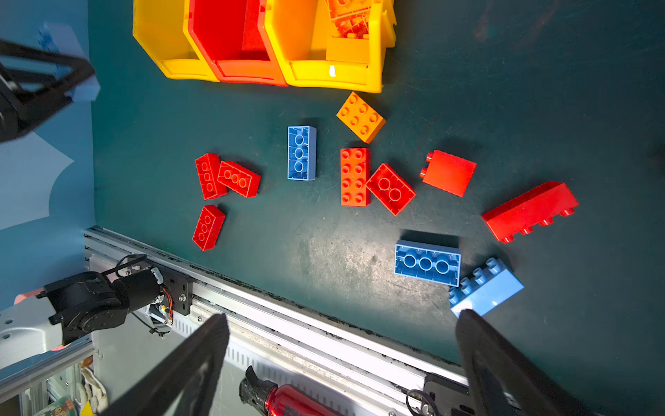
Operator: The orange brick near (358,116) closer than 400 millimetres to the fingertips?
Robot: yes
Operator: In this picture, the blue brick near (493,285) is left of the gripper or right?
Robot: right
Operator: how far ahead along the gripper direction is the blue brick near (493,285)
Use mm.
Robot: ~90 millimetres
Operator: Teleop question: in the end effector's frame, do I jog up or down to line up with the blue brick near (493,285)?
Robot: down
